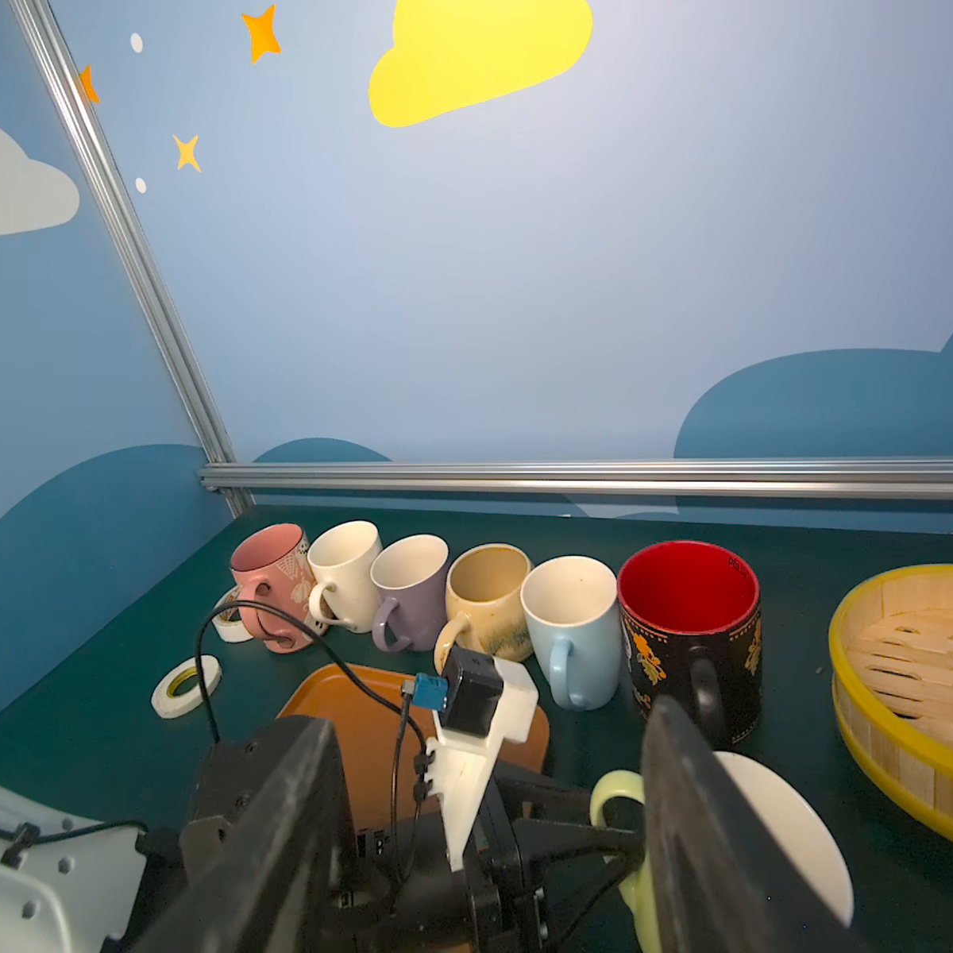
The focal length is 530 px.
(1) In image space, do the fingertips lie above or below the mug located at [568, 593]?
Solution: below
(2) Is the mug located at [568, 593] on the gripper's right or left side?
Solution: right
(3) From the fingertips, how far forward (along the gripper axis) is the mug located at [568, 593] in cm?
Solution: 32.3 cm
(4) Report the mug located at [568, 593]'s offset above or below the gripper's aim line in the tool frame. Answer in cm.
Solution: 24.7 cm down
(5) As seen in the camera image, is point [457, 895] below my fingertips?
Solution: yes
